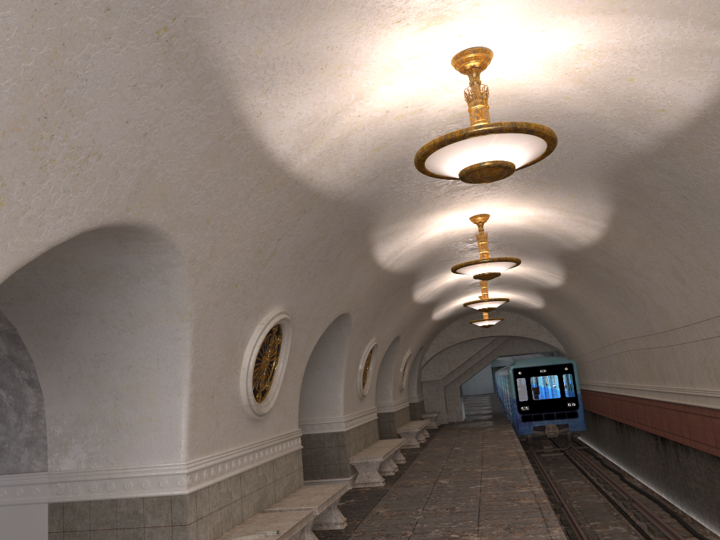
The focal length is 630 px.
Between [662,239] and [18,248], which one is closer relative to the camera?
[18,248]

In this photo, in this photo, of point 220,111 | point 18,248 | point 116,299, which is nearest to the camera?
point 18,248

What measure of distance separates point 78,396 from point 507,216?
6351 millimetres

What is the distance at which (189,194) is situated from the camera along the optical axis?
4283mm

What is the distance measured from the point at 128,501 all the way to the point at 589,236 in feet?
23.4

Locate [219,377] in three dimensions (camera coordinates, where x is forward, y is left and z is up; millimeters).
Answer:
(5909, 1316, -1006)

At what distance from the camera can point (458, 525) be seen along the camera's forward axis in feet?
24.5

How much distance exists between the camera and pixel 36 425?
557 cm

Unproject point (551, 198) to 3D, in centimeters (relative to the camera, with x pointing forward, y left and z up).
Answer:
(820, -248, 92)

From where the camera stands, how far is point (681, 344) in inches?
378

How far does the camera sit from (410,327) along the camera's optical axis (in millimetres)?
16551

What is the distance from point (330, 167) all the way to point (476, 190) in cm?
296

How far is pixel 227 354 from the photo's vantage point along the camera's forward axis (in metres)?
6.00

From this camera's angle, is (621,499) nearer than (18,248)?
No

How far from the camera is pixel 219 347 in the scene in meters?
5.81

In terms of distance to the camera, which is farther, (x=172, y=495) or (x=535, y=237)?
(x=535, y=237)

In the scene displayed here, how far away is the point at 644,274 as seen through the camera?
9.25m

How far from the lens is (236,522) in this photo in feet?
20.0

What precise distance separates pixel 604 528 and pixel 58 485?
9455 millimetres

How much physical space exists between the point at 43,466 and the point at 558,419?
17592 mm

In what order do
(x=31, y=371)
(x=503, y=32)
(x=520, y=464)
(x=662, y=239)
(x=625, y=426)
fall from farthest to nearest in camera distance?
(x=625, y=426) → (x=520, y=464) → (x=662, y=239) → (x=31, y=371) → (x=503, y=32)

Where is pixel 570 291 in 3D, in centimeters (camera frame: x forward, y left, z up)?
(1401, -467, -47)

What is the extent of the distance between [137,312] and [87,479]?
1.55 m
